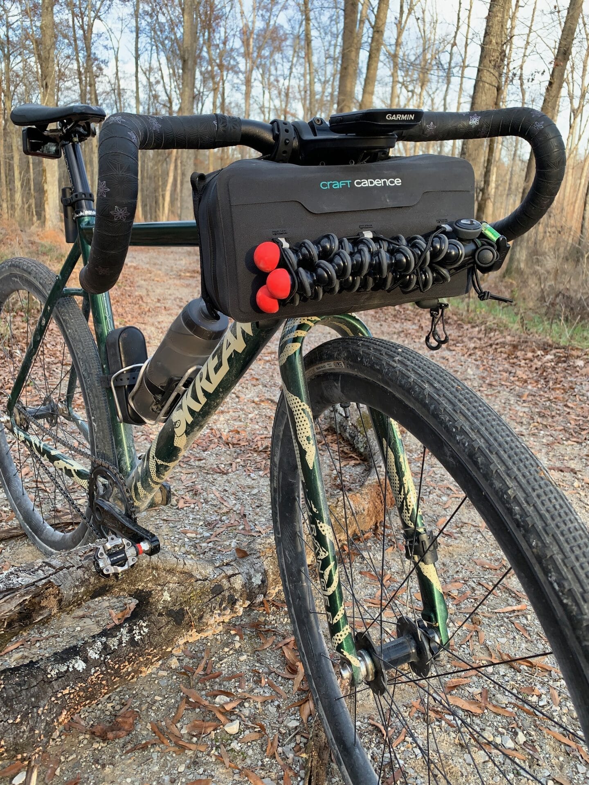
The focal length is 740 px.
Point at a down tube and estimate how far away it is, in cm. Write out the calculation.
Pixel: (198, 405)
Edge pixels: (133, 501), (257, 324)
Size in the image = sqrt((257 - 133)^2 + (501 - 324)^2) = 216 px
Real size ≈ 27.6 cm
Distance from the camera = focal length * real size / size in the image = 740 * 27.6 / 216 = 94.6 cm
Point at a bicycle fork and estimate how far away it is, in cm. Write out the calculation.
Pixel: (323, 516)
Edge pixels: (304, 318), (398, 660)
Size in the image = sqrt((398 - 304)^2 + (660 - 318)^2) = 355 px
Real size ≈ 40.3 cm
Distance from the camera = focal length * real size / size in the image = 740 * 40.3 / 355 = 84.0 cm
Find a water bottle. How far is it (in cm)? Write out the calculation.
Pixel: (177, 359)
Edge pixels: (140, 415), (209, 313)
Size in the image = sqrt((209 - 140)^2 + (415 - 313)^2) = 123 px
Real size ≈ 16.7 cm
Distance from the camera = focal length * real size / size in the image = 740 * 16.7 / 123 = 100.5 cm
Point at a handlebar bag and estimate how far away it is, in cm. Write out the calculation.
Pixel: (318, 214)
Edge pixels: (200, 242), (473, 197)
Size in the image = sqrt((473 - 200)^2 + (242 - 197)^2) = 277 px
Real size ≈ 25.2 cm
Distance from the camera = focal length * real size / size in the image = 740 * 25.2 / 277 = 67.3 cm
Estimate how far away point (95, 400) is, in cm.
114.3
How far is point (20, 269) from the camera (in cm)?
131.2
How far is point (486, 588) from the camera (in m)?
1.274
